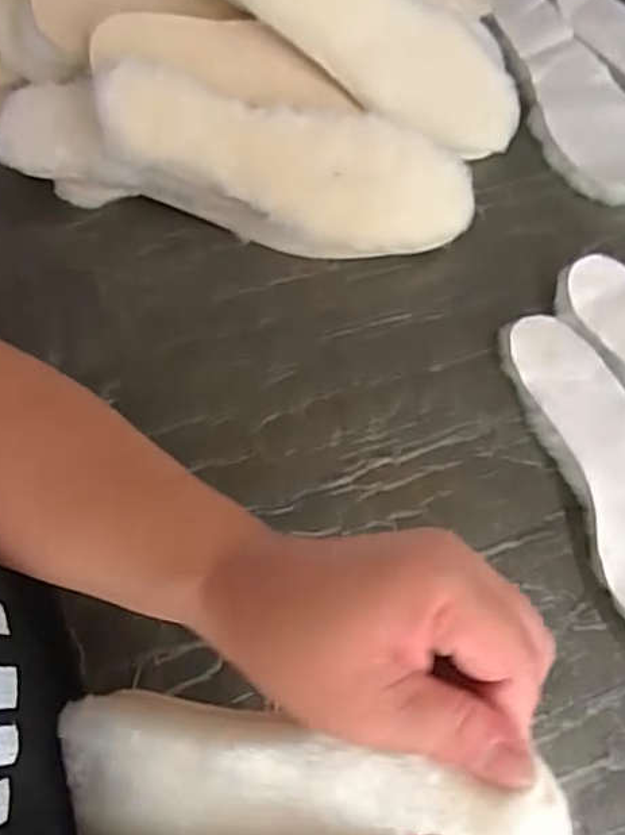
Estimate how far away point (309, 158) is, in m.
0.532
